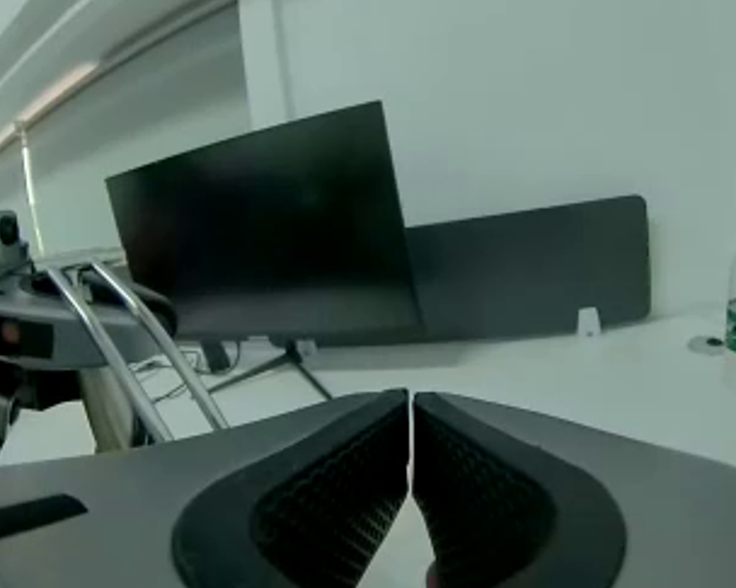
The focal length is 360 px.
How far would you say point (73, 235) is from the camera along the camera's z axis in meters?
1.436

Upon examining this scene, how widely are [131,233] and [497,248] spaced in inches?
28.07

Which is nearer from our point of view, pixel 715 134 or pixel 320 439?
pixel 320 439

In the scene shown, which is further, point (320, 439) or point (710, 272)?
point (710, 272)

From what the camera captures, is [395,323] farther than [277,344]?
No

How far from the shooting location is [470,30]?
0.547 m

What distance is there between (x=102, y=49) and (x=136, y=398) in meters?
1.534

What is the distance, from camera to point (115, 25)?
35.04 inches

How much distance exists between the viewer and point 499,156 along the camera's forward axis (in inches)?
24.12

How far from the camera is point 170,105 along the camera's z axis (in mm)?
1026

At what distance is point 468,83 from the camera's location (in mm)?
584

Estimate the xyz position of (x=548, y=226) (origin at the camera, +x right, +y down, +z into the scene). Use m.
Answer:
(0.313, -0.109, 0.582)

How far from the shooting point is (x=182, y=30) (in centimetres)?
92.8

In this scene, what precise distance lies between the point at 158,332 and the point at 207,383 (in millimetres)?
666

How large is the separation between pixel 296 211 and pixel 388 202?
14.9cm

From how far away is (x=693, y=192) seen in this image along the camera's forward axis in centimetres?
51.2

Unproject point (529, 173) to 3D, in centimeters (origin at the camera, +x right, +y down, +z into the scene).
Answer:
(29.7, -21.6, 60.6)

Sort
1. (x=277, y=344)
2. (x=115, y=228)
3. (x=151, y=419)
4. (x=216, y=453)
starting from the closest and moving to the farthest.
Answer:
1. (x=216, y=453)
2. (x=151, y=419)
3. (x=277, y=344)
4. (x=115, y=228)

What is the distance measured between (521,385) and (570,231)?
0.276m

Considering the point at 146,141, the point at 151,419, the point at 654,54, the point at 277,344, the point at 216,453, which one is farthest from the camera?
the point at 146,141

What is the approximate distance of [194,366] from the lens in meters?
0.854

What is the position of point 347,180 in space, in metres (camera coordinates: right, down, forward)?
(-0.032, -0.164, 0.516)

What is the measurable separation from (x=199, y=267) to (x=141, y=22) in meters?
0.969
